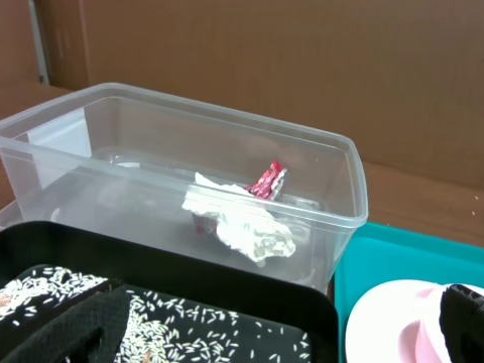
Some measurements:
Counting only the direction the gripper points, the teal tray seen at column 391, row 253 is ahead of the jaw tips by 0.25 m.
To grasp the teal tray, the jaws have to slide right.
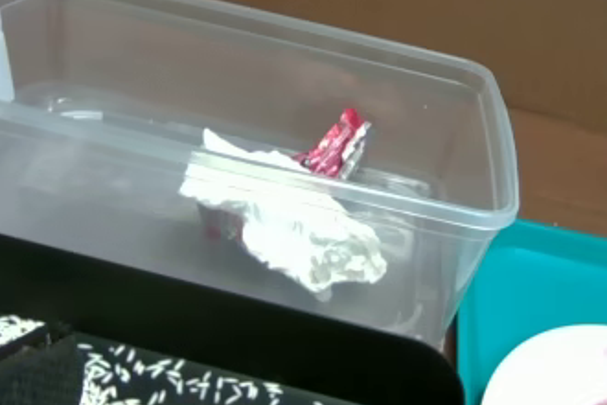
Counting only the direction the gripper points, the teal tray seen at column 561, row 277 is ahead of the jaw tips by 0.25 m.
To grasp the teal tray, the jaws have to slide right.
